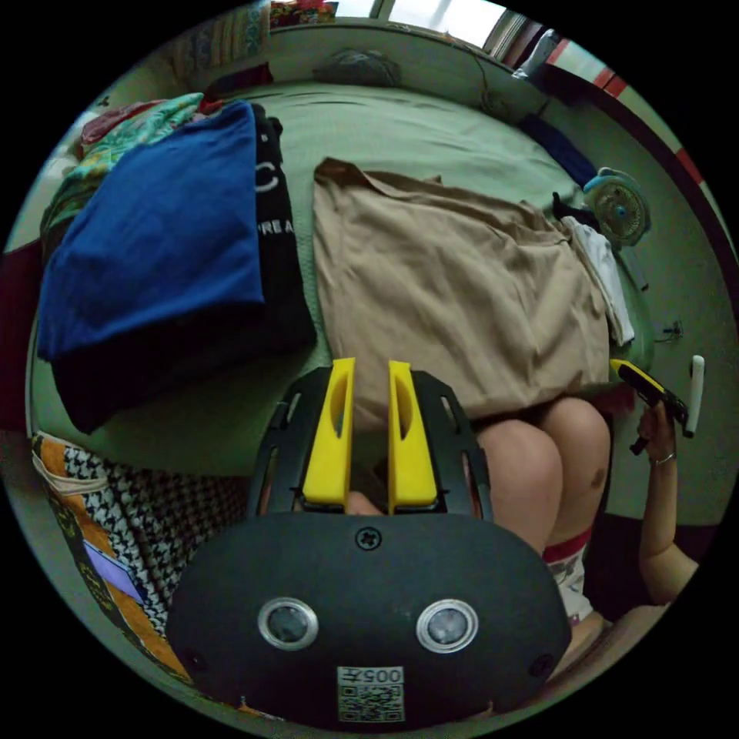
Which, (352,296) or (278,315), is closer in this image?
(278,315)

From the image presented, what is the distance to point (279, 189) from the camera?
212 mm

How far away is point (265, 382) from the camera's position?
0.27 metres

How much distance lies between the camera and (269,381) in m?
0.27

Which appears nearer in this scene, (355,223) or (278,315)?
(278,315)

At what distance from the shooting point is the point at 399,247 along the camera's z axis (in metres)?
0.32

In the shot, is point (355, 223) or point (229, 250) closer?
point (229, 250)

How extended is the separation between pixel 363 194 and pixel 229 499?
967 millimetres

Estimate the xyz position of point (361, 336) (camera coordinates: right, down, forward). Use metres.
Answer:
(-0.015, -0.053, 0.298)

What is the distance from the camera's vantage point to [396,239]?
0.32 metres

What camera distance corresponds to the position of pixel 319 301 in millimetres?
295

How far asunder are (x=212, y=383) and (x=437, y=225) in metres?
0.43

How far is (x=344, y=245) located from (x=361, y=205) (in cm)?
9.8

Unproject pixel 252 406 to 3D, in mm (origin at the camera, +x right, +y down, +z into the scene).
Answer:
(-163, 42, 268)

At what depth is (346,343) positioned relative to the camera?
293 millimetres

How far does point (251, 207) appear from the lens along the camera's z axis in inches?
7.52

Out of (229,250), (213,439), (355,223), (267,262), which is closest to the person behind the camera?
(229,250)

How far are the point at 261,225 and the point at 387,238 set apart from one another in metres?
0.20

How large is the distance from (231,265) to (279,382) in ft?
0.52

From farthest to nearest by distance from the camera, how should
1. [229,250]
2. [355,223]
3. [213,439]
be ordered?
[355,223] > [213,439] > [229,250]

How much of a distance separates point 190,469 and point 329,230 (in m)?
0.46

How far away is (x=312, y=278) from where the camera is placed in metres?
0.29

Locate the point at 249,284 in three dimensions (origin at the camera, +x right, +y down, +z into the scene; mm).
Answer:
(-135, -100, 204)
